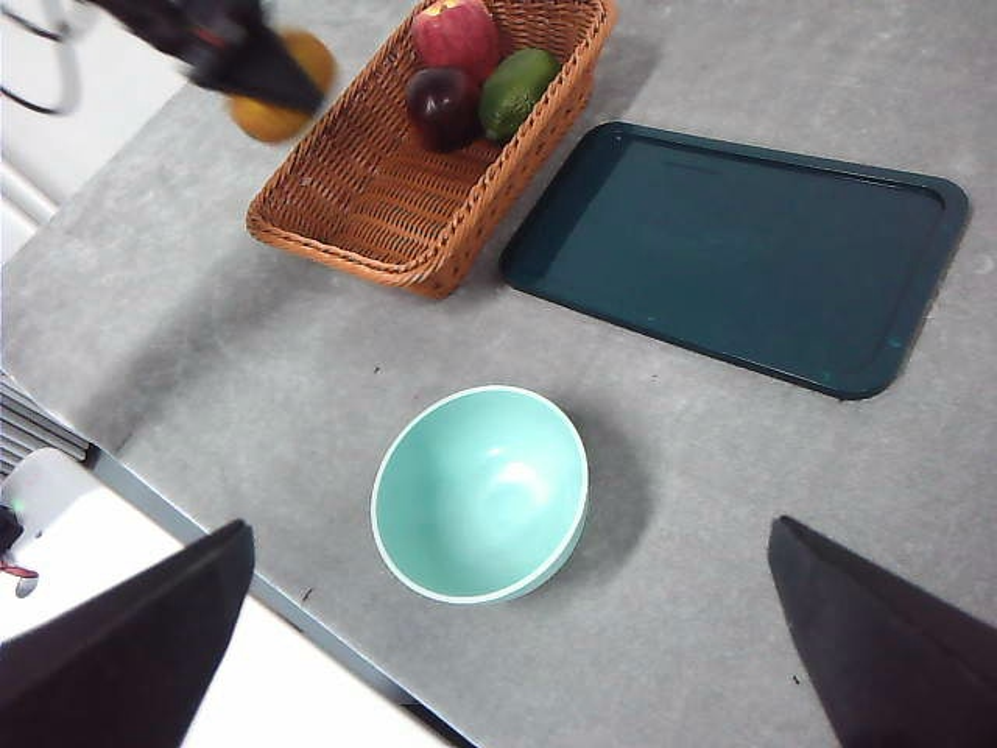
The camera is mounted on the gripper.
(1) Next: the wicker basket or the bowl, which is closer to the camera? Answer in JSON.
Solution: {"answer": "bowl"}
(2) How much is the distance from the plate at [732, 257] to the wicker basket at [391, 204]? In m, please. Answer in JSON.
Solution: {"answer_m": 0.277}
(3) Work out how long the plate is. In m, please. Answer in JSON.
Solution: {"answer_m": 0.268}
